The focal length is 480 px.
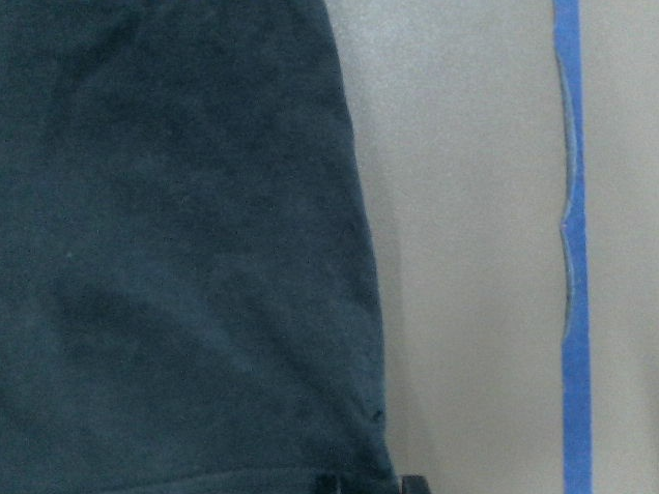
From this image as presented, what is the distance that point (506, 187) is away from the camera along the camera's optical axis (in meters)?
0.167

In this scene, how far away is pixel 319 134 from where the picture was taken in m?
0.159

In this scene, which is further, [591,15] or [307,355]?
[591,15]

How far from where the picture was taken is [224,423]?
152 millimetres

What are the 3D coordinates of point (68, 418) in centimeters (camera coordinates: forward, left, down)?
(15.2, 8.3, 5.5)

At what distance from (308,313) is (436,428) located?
59 mm

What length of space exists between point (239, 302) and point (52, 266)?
0.061m

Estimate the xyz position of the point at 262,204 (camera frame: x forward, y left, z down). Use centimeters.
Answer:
(15.9, 2.2, -1.4)

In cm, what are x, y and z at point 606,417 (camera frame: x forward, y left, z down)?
(16.4, -9.5, 5.9)

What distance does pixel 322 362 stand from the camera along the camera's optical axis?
15.0 cm

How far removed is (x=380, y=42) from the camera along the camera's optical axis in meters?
0.167

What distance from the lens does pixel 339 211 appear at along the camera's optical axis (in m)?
0.157

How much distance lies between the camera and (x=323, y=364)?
0.150 metres

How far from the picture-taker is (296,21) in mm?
161

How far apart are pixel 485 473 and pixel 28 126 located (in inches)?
7.53

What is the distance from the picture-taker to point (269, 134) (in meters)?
0.160

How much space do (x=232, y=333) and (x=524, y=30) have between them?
0.147 metres

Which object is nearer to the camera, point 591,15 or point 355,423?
point 355,423

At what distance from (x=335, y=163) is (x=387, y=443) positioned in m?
0.095

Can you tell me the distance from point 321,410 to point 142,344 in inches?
2.39
